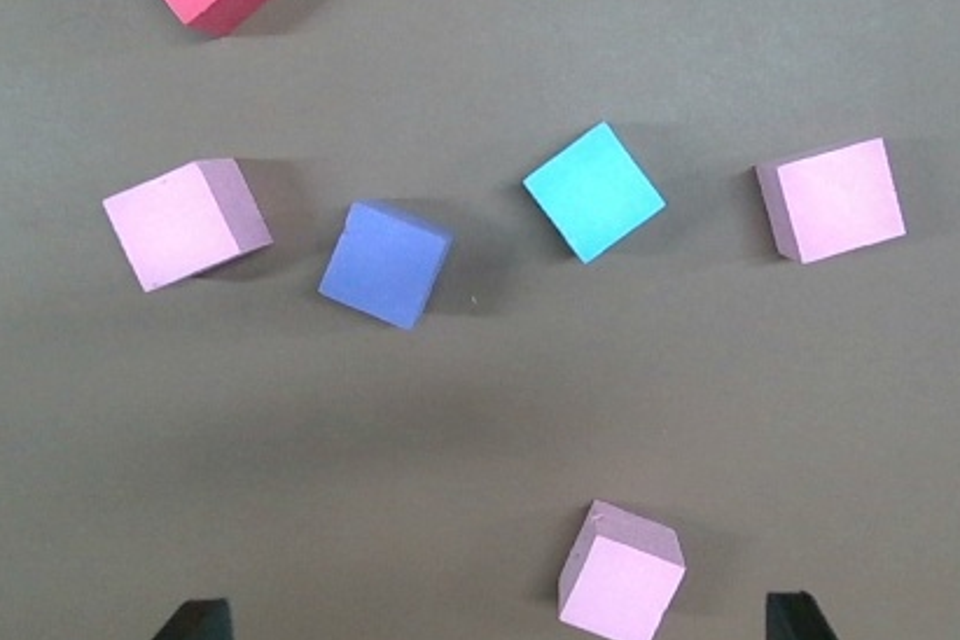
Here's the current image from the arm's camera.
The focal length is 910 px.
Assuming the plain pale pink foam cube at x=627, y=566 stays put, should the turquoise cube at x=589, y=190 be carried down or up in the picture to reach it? Down.
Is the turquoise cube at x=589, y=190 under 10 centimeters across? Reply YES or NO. YES.
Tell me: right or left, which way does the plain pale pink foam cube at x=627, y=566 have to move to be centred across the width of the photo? Left.
